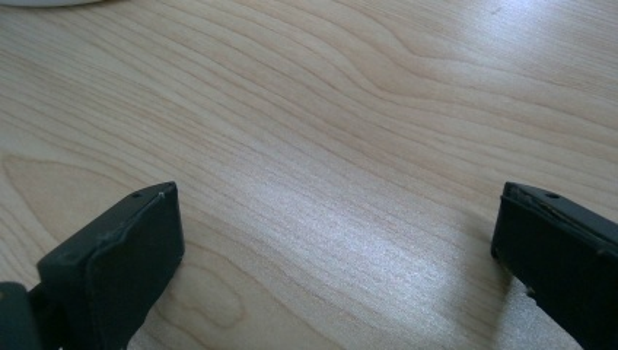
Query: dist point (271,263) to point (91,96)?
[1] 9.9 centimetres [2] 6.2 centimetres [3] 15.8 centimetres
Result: [1]
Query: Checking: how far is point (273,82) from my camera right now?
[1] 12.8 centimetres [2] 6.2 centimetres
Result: [1]
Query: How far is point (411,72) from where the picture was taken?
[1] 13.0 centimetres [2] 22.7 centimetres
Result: [1]
